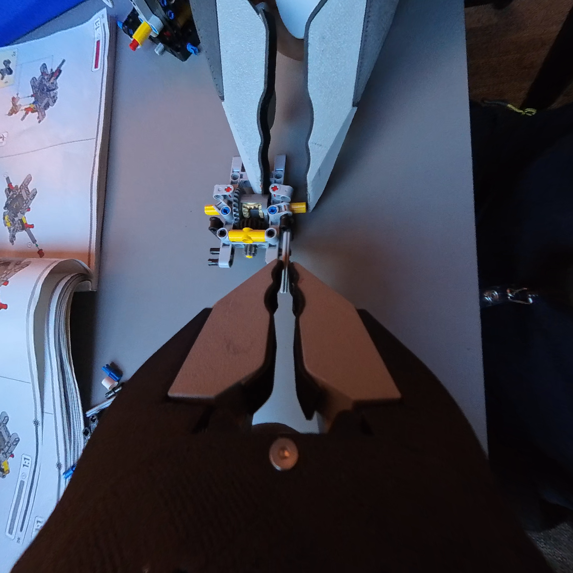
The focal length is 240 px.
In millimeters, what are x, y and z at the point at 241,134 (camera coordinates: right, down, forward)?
(-26, -90, 143)

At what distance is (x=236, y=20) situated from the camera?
0.375ft

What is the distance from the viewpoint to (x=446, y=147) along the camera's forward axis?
16.4 cm

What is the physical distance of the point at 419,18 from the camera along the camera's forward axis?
0.178 m

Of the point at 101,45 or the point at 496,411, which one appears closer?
the point at 496,411

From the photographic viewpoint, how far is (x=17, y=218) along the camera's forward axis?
0.731 feet

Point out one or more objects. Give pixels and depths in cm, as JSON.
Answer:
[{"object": "thin light grey axle", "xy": [285, 248], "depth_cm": 15.0}, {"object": "open instruction booklet", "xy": [46, 155], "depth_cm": 22.6}, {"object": "small grey gear assembly", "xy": [246, 237], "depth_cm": 15.3}, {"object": "grey table", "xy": [387, 217], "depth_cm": 16.5}, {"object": "black model", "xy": [165, 21], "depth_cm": 19.5}]

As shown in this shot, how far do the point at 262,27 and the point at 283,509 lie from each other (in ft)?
0.584

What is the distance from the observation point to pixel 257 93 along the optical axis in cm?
13.0

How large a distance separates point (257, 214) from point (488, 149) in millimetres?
261

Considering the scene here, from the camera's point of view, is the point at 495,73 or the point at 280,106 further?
the point at 495,73

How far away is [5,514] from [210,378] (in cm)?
27.8

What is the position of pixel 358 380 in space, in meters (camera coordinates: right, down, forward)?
(0.021, 0.027, 0.069)

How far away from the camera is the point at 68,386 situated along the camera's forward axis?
0.181 m

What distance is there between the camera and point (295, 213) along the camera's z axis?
17.9 cm

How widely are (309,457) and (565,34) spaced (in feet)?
1.568

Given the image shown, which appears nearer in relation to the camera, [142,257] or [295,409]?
[295,409]

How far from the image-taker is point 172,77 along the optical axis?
0.711ft
